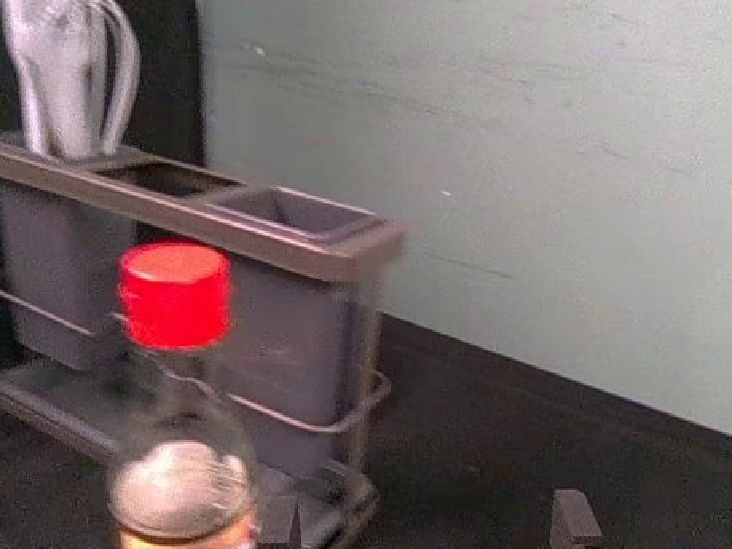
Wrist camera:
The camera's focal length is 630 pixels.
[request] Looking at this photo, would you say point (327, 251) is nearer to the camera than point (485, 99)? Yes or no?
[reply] yes
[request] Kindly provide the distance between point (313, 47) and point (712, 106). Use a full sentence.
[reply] The real-world distance between point (313, 47) and point (712, 106) is approximately 510 mm.
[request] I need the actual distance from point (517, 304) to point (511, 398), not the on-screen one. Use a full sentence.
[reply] Between point (517, 304) and point (511, 398), the distance is 378 mm.
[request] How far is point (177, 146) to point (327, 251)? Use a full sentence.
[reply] The 3D distance between point (177, 146) and point (327, 251) comes to 819 mm.
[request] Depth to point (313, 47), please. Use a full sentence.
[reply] Along the camera's viewing axis, point (313, 47) is 874 mm out.
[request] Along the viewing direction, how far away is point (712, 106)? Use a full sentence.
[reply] The camera is separated from point (712, 106) by 646 mm.
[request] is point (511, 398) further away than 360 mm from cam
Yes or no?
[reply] yes
